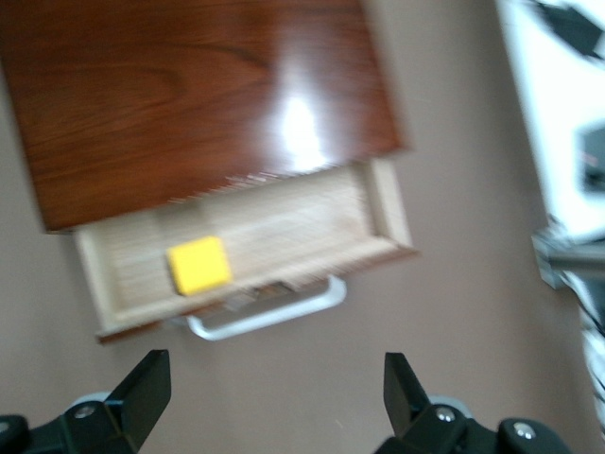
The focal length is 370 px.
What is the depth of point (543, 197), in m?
0.637
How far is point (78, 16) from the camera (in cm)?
32.0
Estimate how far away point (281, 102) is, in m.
0.345
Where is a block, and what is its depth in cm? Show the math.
Location: (198, 264)
Edges: (171, 275), (226, 256)
Apparent size = sqrt((226 - 171)**2 + (275 - 256)**2) = 58 px
True size ~ 6.0 cm
Depth = focal length * true size / apparent size = 370 * 6.0 / 58 = 38.3 cm
